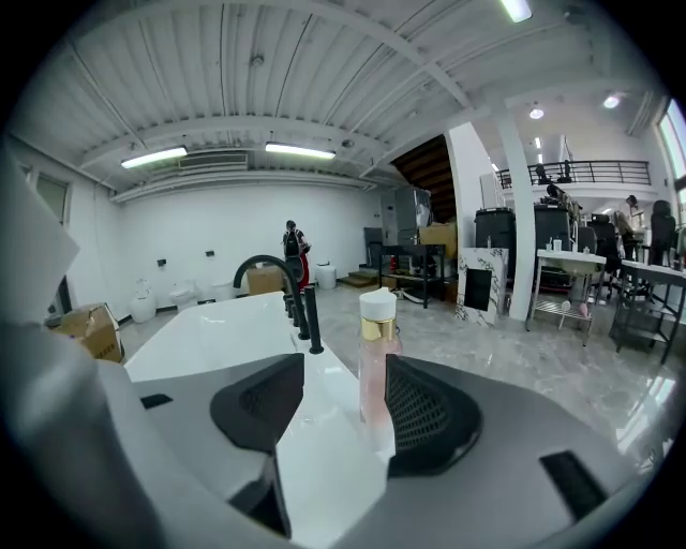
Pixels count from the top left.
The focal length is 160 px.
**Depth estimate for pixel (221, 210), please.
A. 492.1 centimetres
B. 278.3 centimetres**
B

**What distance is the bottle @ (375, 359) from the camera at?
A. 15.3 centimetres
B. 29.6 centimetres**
A

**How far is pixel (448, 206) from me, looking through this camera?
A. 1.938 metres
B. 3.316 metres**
B

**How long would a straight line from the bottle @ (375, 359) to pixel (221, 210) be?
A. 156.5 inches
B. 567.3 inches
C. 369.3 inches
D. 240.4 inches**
A

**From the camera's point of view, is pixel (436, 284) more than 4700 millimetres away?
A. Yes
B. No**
B

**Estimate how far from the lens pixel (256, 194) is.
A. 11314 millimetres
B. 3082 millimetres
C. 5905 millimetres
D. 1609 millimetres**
B

